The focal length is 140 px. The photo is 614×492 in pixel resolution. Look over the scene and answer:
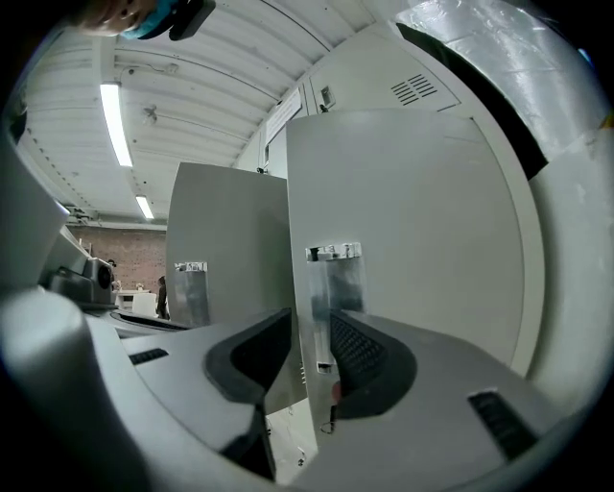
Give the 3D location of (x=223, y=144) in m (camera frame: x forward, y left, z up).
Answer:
(1.745, 1.290, 1.458)

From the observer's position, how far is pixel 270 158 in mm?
479

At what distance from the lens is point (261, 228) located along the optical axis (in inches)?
8.47

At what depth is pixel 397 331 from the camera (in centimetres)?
6.4

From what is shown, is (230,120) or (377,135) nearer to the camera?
(377,135)

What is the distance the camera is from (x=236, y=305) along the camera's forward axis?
0.569ft

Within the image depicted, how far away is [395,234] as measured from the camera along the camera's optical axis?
10.7cm

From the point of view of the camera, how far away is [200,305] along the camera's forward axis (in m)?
0.15

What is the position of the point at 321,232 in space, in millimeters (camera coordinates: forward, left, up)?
(121, -11, 8)

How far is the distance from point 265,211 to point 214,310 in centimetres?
16.0

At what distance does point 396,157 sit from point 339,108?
10.82 inches

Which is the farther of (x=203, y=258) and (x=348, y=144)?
(x=203, y=258)

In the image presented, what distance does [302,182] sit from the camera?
0.425 feet

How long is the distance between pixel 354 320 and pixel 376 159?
0.434 ft

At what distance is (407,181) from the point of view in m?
0.11

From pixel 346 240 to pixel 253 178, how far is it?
7.58 inches

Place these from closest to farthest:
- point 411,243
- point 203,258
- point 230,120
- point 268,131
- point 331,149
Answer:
point 411,243
point 331,149
point 203,258
point 268,131
point 230,120

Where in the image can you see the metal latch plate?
[334, 273]
